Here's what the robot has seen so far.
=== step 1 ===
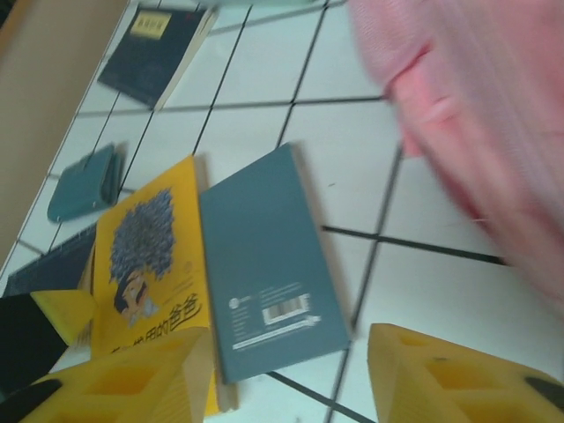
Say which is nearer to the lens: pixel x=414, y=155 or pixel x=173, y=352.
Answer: pixel x=173, y=352
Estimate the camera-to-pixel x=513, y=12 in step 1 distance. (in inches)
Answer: 5.1
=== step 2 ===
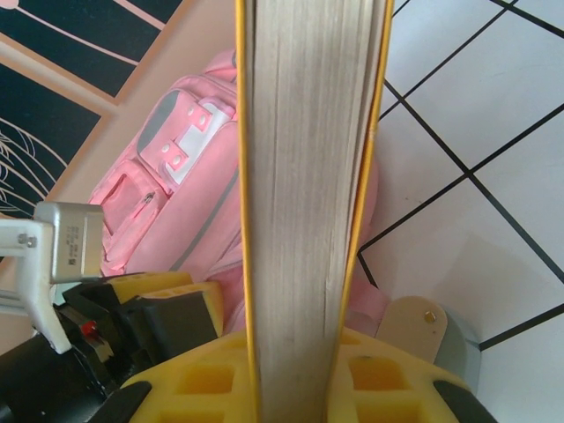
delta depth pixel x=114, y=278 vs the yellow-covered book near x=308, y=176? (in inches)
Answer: 7.9
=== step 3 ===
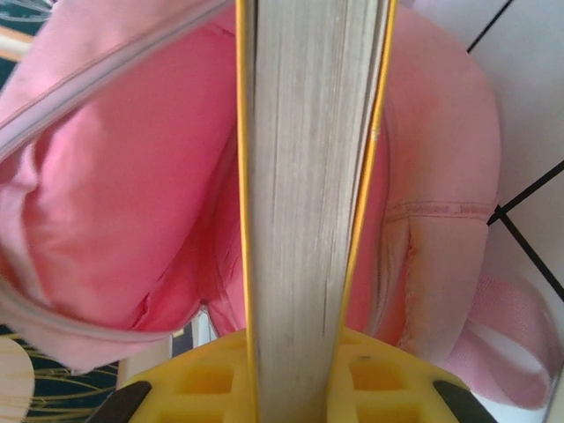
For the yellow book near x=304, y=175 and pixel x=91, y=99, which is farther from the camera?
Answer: pixel x=91, y=99
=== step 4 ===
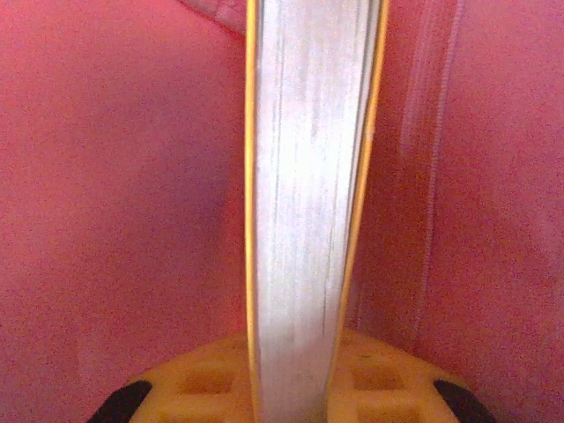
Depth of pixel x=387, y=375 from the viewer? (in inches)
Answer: 2.7
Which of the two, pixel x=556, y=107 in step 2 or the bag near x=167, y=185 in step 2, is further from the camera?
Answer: bag near x=167, y=185 in step 2
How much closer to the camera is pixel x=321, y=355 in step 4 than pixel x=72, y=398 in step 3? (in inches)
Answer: 27.0
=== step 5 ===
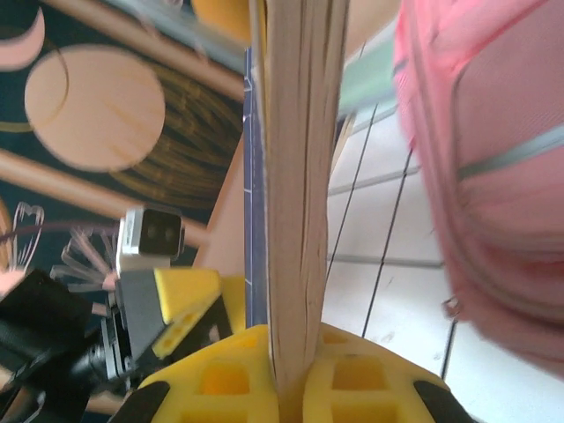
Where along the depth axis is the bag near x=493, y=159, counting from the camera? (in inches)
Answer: 7.0
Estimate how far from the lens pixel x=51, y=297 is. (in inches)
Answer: 10.8
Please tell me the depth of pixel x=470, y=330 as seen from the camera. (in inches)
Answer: 9.6
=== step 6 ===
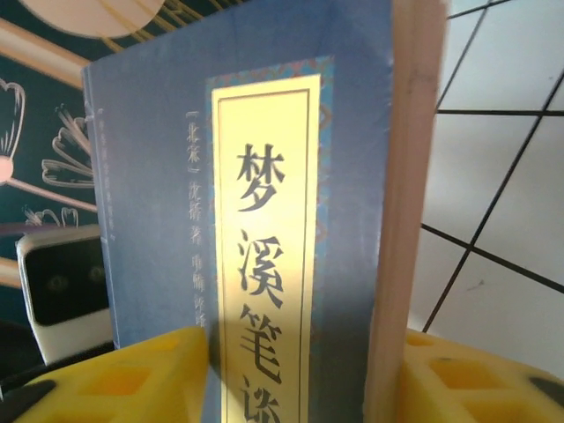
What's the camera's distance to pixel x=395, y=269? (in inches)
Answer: 2.4
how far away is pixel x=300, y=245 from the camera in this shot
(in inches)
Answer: 2.7
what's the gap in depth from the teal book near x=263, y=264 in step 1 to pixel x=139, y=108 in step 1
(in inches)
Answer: 7.5
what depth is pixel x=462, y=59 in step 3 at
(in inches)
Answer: 7.3
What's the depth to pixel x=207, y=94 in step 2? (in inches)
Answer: 17.2
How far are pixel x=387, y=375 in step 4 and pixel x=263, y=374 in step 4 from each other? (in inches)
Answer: 1.1
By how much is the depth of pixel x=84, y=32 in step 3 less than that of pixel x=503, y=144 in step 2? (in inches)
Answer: 3.4
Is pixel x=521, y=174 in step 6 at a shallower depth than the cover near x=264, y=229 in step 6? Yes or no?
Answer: No.
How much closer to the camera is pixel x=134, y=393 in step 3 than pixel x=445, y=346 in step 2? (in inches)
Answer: 4.7
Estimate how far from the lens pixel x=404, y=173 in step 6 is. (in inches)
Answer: 2.2
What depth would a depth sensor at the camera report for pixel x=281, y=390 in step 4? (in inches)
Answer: 2.3
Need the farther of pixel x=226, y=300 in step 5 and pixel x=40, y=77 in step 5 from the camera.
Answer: pixel x=40, y=77 in step 5
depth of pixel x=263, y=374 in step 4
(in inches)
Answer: 2.3
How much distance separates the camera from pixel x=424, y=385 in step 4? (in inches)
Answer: 2.4
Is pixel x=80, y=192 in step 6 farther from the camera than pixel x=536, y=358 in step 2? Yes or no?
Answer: Yes.
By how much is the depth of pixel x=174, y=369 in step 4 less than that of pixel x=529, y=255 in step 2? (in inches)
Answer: 5.3
